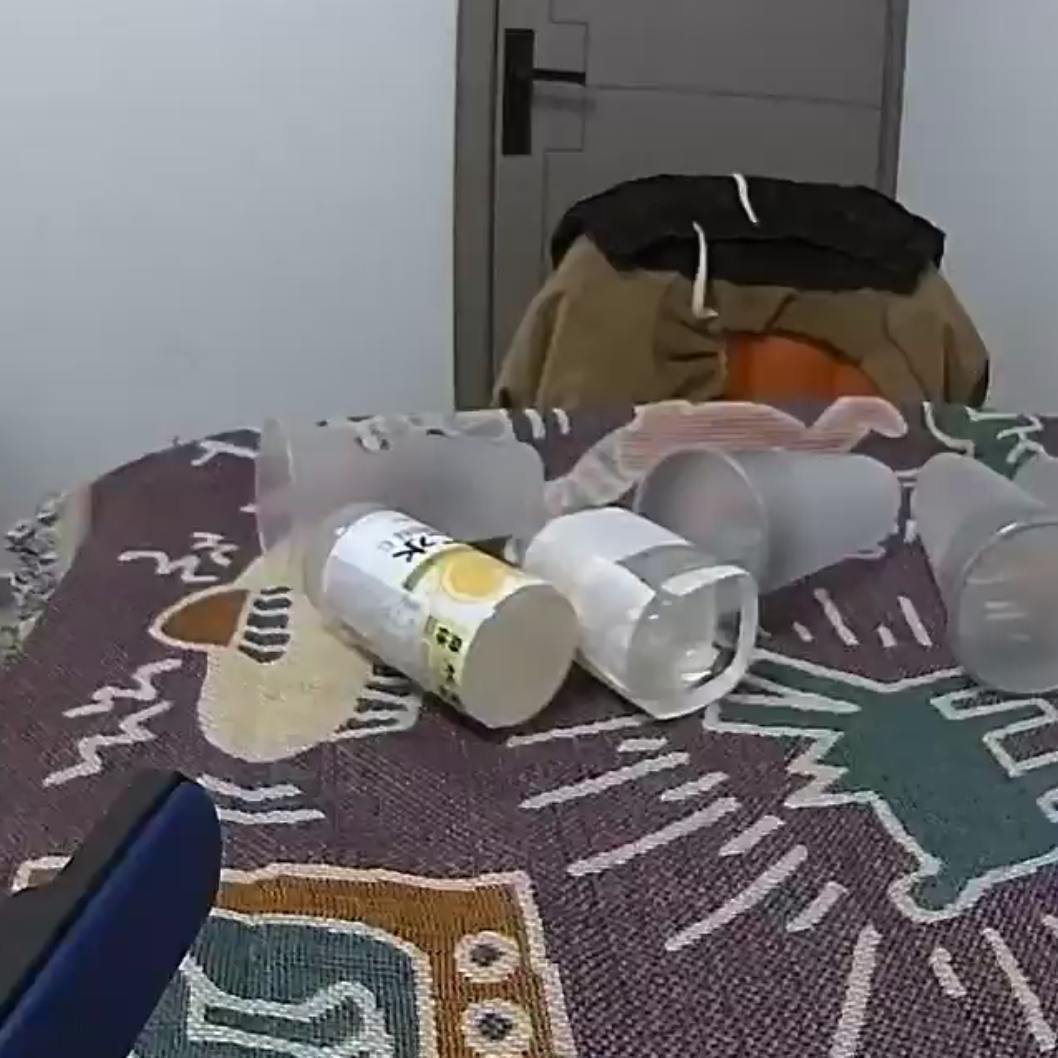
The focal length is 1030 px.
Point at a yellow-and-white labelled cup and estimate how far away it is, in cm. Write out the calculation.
Location: (451, 612)
Edges: (407, 677), (475, 549)
Size in pixels = √((475 − 407)² + (677 − 549)²) = 145 px
Real size ≈ 6.0 cm
Distance = focal length × real size ÷ size in pixels = 1030 × 6.0 ÷ 145 = 42.6 cm
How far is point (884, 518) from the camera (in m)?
0.586
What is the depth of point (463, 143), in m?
1.807
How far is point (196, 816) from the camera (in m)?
0.094
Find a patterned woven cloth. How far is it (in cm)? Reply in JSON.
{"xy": [800, 985], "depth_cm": 28.6}
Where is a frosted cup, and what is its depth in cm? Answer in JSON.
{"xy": [1015, 579], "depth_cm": 43.5}
